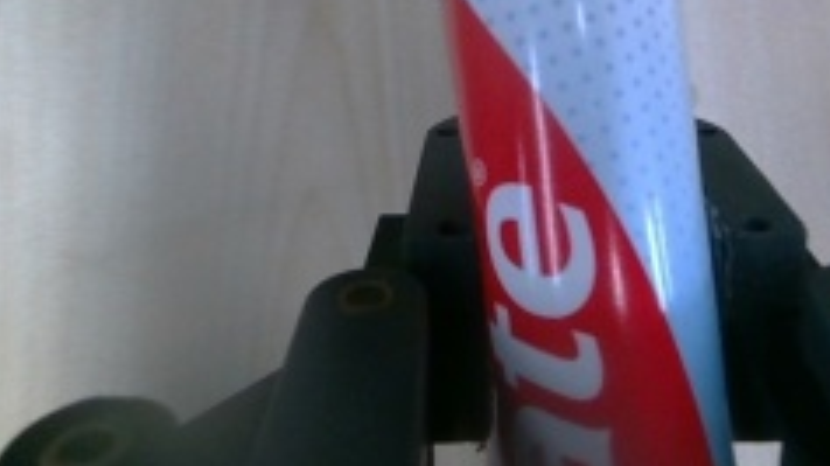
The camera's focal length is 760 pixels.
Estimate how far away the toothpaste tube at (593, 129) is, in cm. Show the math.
Physical span ≈ 1.7 cm
Edge pixels: (465, 140), (692, 121)
Span in pixels = √((692 - 465)² + (140 - 121)²) = 228 px
Depth = focal length · physical span / span in pixels = 760 · 1.7 / 228 = 5.7 cm
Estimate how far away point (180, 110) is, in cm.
16.2
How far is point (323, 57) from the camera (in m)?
0.166
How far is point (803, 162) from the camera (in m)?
0.164
